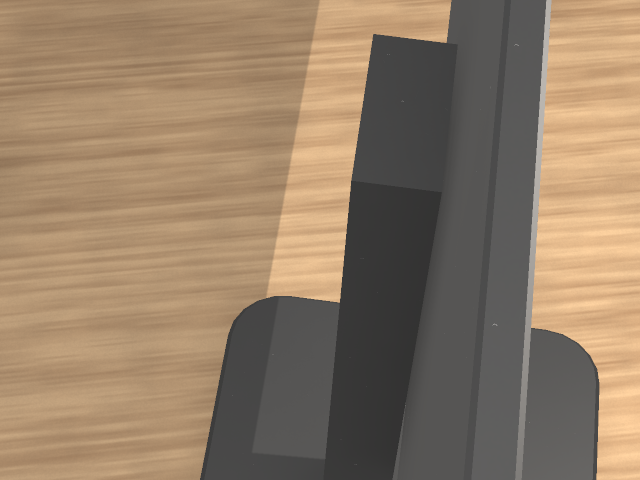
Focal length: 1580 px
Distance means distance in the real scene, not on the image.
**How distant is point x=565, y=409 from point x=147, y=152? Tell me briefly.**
Roughly 245 millimeters in a straight line.

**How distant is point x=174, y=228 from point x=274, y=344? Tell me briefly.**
Roughly 87 millimeters in a straight line.

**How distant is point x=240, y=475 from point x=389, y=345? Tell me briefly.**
Roughly 200 millimeters in a straight line.

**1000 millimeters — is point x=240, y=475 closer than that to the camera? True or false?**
True

